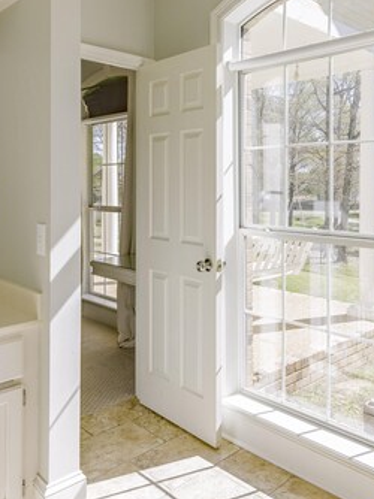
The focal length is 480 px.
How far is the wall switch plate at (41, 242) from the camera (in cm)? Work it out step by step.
Opposite edges: (41, 222), (41, 256)
Physical span ≈ 14.6 cm
Apparent span = 256 - 222 = 34 px
Depth = focal length × physical span / apparent span = 480 × 14.6 / 34 = 206.1 cm
